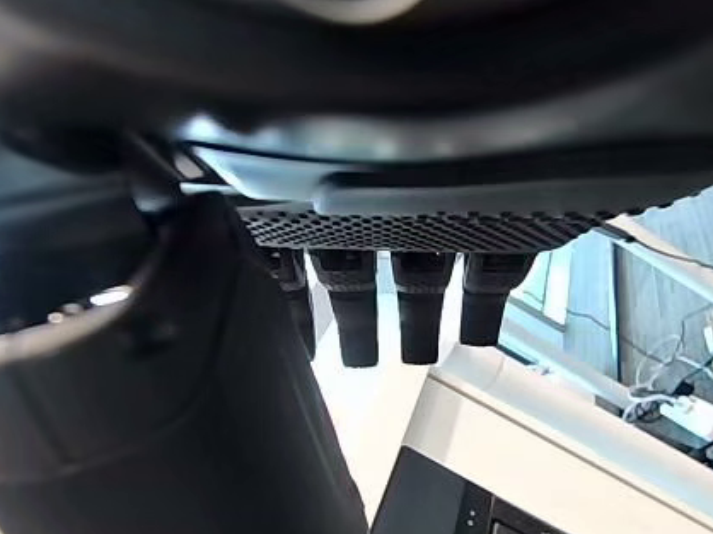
For this image, determine the depth of the spot at [442, 224]. Answer: 8.3 centimetres
Quick one: depth of the spot at [700, 481]? Answer: 59.7 centimetres
What depth would a depth sensor at the camera report for the spot at [411, 81]? Answer: 4.9 centimetres
